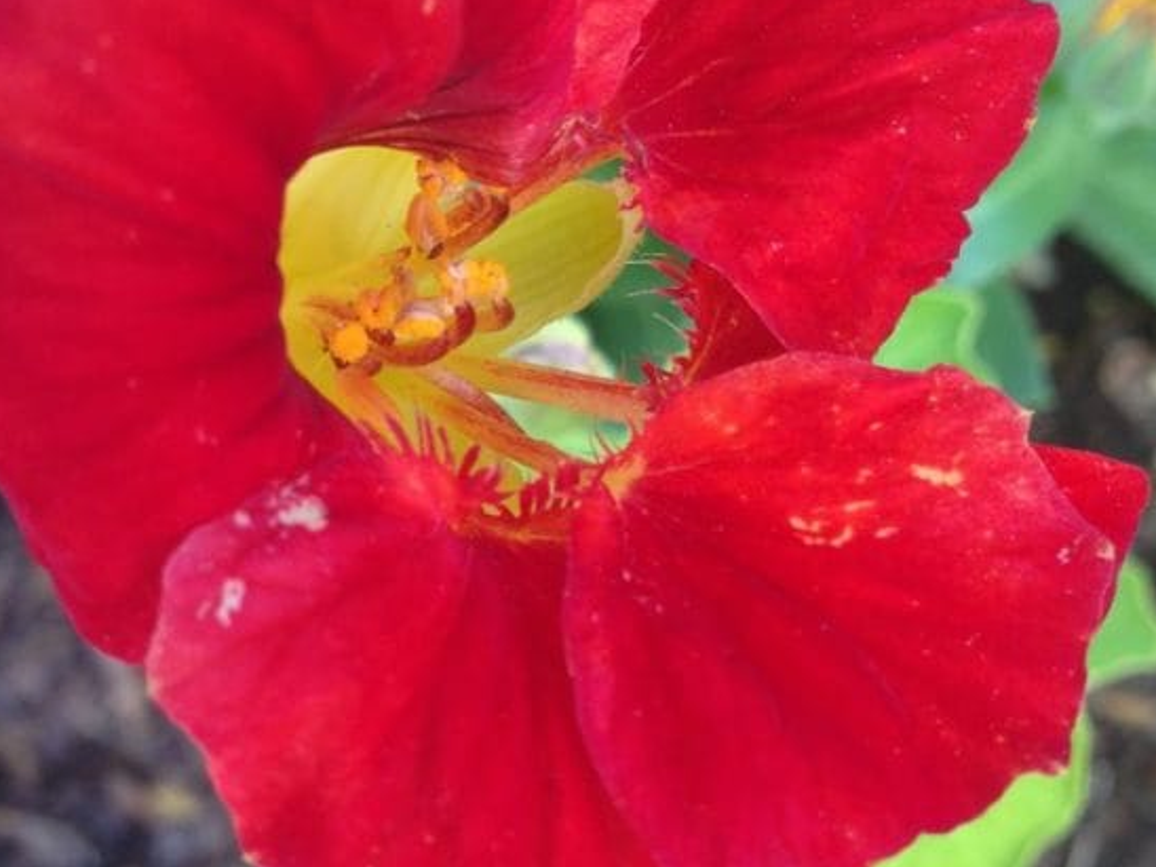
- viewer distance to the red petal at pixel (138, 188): 12.1 centimeters
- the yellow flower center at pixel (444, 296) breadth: 1.4 centimeters
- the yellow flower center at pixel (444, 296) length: 2.0 centimeters
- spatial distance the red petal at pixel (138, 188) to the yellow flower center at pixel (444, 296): 2.5 centimeters
